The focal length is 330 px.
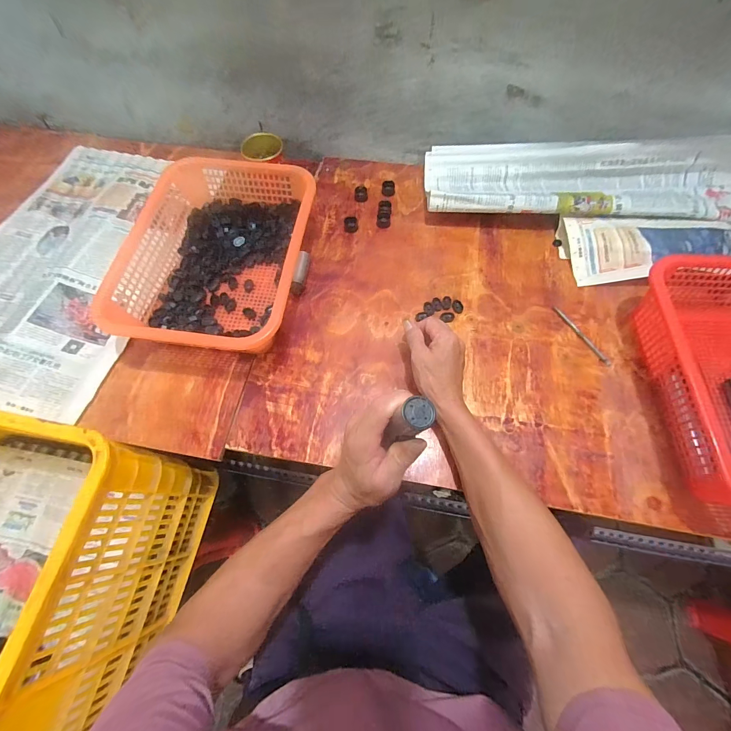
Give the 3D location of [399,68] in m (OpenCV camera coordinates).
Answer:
(0.055, -0.480, 0.539)

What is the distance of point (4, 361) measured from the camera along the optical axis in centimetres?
48.0

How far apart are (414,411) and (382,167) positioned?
0.608 metres

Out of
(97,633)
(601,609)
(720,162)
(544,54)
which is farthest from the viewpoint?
(720,162)

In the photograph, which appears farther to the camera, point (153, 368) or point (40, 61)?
point (40, 61)

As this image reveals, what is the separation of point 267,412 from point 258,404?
0.020m

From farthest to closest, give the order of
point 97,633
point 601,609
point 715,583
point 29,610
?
point 715,583
point 97,633
point 29,610
point 601,609

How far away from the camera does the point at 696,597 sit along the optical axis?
0.892m

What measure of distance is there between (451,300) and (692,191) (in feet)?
1.514

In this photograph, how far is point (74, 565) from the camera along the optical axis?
0.362 meters

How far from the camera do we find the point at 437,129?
620 millimetres

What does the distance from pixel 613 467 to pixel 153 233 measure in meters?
0.739

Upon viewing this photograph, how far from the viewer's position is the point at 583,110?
0.537m

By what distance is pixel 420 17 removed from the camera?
47.5 cm

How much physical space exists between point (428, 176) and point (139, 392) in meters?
0.609

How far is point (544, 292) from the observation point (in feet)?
1.791

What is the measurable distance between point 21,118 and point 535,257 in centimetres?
108.5

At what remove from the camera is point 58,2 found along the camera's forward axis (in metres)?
0.527

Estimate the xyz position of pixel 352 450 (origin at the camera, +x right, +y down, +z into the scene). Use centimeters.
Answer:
(-1.1, 7.5, 29.4)

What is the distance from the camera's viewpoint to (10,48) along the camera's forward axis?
60.2cm

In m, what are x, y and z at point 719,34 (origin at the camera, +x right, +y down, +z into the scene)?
(0.465, -0.434, 0.439)

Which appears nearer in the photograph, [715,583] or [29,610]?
[29,610]

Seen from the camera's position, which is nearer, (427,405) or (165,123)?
(427,405)
